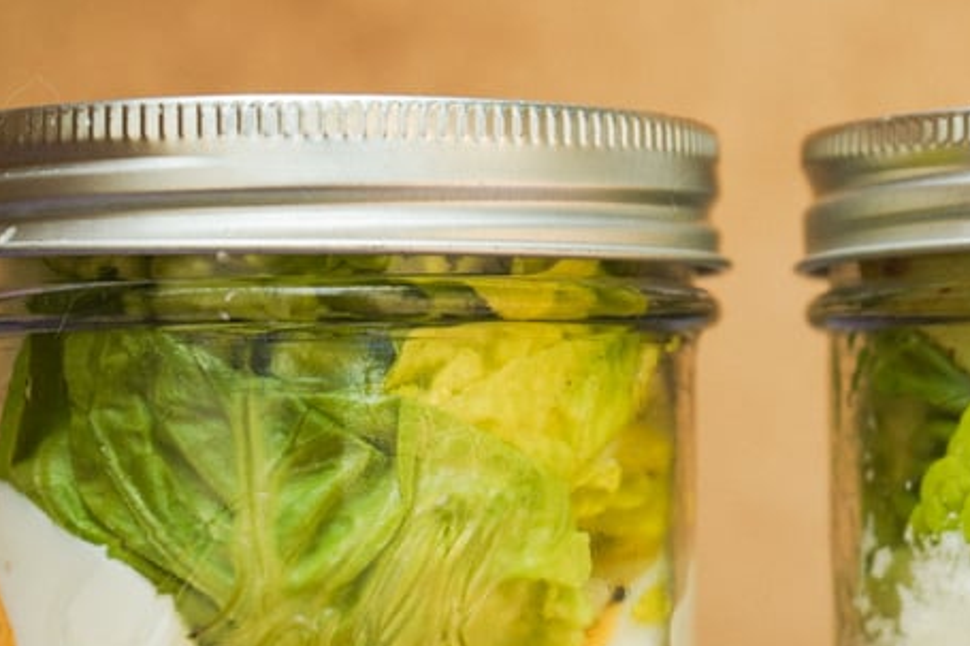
[request] In this image, is the point at <504, 574> over 23 centimeters away from the camera? Return a boolean.
[reply] true
[request] What distance separates the silver metal jar lid at <322, 178> from the camera? Report lengths in cm. No need to be exact.
[reply] 45 centimeters or so.
[request] distance camera the romaine lettuce piece at <310, 508>
Report lengths in cm. No need to be exact.
[reply] About 45 centimeters from the camera.
[request] At what distance from the camera does the point at <956, 514> appear? Report lengths in cm. No need to be exact.
[reply] The camera is 47 centimeters from the point at <956, 514>.
